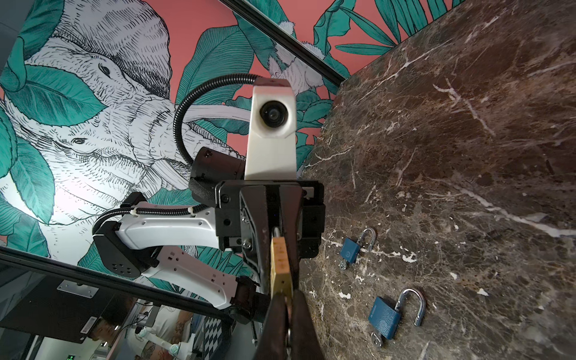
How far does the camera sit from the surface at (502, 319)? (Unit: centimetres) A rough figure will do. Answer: 19 cm
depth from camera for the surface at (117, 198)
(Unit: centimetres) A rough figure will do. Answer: 69 cm
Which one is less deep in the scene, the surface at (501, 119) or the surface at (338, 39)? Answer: The surface at (501, 119)
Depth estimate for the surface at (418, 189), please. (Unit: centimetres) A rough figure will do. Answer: 32 cm
